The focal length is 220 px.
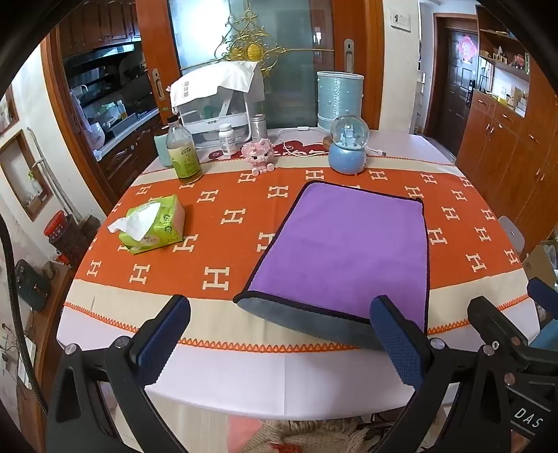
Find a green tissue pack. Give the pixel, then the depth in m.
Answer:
[153,225], 0.360 m

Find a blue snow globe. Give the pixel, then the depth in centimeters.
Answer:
(349, 146), 47.1 centimeters

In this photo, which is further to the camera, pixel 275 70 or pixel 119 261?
pixel 275 70

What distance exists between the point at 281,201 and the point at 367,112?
1.990ft

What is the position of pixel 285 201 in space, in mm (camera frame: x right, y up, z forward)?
(18, 76, 463)

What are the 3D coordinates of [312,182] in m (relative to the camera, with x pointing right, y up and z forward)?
(0.081, 0.124, 0.482)

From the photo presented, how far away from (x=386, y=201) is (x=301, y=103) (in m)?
0.579

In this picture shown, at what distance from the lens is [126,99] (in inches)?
59.85

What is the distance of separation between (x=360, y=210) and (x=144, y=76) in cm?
256.9

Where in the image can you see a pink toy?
(258, 157)

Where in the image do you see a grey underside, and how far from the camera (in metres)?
(314, 322), 0.260 metres

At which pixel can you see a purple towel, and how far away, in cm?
(345, 244), 36.6 cm

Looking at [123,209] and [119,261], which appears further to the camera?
[123,209]

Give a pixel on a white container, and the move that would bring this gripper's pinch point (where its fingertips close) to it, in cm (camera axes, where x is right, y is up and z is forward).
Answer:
[220, 101], offset (-19.0, 48.2, 46.2)

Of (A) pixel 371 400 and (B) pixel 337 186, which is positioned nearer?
(A) pixel 371 400

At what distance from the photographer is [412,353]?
0.062 m

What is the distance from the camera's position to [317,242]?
1.226 ft

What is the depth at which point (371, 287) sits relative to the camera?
306 millimetres

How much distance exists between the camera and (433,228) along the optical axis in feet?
1.230

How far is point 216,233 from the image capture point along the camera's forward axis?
1.364 ft

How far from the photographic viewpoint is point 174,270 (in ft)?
1.195

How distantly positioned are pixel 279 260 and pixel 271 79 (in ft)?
2.353

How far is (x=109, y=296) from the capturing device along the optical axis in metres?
0.327
